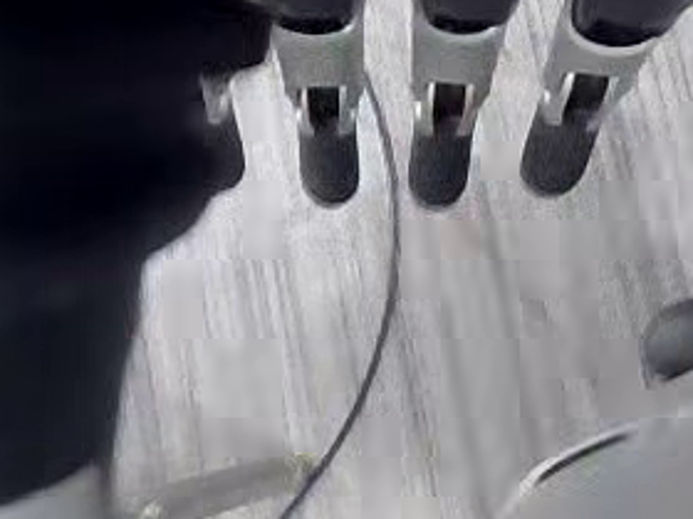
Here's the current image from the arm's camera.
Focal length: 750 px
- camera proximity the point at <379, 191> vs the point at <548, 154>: The point at <548, 154>
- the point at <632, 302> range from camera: 594 mm
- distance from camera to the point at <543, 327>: 616 mm
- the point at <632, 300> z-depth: 594 mm
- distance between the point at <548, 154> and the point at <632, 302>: 472 mm
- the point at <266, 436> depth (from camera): 698 mm
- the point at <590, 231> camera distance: 616 mm
